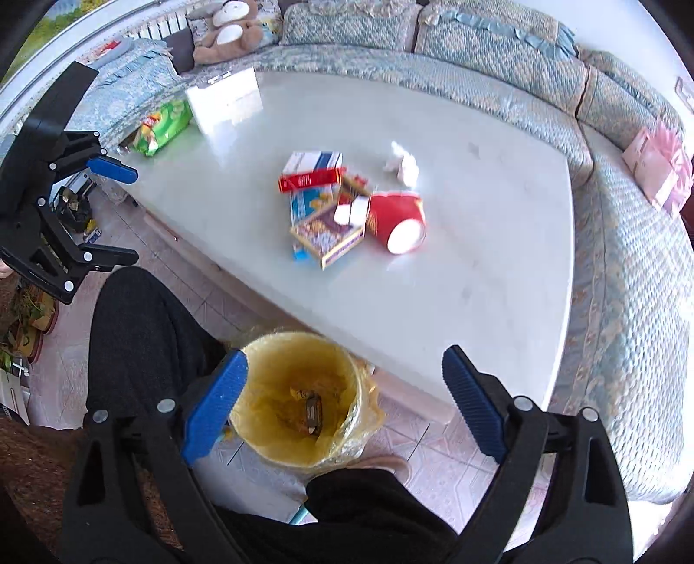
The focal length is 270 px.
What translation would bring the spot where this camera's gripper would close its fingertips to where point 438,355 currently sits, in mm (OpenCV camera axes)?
(97, 47, 138)

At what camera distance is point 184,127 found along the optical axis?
57.5cm

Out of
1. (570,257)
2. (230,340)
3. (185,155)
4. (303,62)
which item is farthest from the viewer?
(303,62)

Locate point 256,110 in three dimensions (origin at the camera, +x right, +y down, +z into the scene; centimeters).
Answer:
(-23.3, -43.1, 56.4)

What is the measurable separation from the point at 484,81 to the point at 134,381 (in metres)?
1.50

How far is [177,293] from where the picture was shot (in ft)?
2.79

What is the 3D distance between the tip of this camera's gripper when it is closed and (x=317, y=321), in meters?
0.17

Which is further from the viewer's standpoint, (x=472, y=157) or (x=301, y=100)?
(x=301, y=100)

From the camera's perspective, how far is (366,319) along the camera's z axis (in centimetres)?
29.2

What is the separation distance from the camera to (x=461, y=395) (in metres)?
0.09

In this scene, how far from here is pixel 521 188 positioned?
39.2 cm

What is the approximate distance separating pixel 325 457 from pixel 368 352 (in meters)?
0.23

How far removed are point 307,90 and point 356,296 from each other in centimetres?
64.1

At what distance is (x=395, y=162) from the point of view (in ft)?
1.25

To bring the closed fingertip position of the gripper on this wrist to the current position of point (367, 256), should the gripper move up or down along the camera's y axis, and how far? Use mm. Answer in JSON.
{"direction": "up", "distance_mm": 64}

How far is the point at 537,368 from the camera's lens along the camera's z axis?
9.69 inches

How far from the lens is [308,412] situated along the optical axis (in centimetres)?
61.7

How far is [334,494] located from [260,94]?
1003mm

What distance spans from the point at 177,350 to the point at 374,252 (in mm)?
397

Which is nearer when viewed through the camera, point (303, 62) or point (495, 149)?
point (495, 149)

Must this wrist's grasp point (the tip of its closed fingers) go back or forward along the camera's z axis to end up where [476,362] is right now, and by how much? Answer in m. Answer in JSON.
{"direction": "forward", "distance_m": 0.131}

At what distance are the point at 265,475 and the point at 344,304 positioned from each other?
62.0 centimetres

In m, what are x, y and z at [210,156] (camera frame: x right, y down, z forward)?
(-0.289, -0.257, 0.471)

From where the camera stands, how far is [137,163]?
51.9cm

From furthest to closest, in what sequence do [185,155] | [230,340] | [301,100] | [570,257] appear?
[230,340] → [301,100] → [185,155] → [570,257]

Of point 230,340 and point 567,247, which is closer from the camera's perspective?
point 567,247

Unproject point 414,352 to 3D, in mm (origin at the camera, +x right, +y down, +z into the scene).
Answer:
(71, 79, 272)
